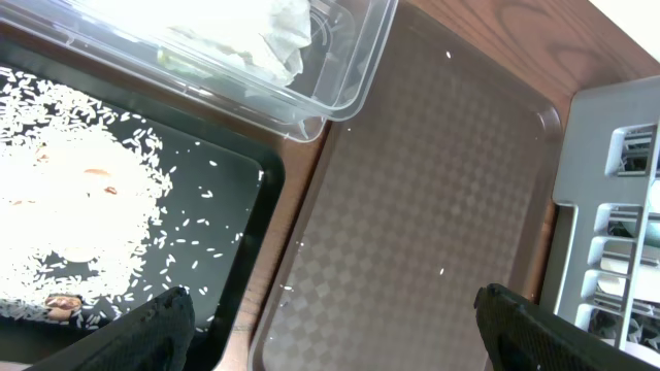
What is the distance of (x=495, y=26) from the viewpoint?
40.9 centimetres

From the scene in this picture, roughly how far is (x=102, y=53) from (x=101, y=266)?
0.16 meters

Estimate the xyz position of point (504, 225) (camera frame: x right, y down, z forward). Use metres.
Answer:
(0.211, 0.048, 0.411)

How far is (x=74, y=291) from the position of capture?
244 millimetres

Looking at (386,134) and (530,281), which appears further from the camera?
(530,281)

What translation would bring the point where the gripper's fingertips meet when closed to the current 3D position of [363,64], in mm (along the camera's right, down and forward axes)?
(21, -115, 127)

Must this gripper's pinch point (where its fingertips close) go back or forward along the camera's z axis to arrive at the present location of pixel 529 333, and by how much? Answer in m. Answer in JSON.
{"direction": "back", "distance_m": 0.023}

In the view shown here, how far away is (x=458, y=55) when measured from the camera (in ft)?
1.25

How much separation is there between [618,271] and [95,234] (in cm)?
50.9

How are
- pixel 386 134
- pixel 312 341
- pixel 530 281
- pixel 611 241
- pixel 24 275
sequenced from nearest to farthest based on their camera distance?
pixel 24 275
pixel 312 341
pixel 386 134
pixel 611 241
pixel 530 281

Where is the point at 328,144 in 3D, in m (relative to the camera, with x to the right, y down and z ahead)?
(-0.005, -0.040, 0.321)

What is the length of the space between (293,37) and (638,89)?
0.42 meters

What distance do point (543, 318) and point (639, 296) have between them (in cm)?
48.2

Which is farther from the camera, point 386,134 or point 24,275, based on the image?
point 386,134

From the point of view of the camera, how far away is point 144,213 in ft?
0.86

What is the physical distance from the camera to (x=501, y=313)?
84 millimetres

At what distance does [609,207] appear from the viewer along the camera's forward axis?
1.264 ft

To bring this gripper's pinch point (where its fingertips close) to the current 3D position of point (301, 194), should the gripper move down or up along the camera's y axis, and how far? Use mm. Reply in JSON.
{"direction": "up", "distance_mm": 26}

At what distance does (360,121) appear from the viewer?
33.6 cm

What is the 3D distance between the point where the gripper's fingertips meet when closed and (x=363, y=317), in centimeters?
26.2

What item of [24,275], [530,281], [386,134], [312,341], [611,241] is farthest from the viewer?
[530,281]

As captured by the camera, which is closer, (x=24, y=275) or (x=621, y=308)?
(x=24, y=275)

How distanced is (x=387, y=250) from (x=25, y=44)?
339mm

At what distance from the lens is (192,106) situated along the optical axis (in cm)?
27.2

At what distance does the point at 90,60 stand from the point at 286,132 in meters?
0.16

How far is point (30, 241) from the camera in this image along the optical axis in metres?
0.23

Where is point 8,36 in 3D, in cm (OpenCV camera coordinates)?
(-22.5, -10.4, 23.1)
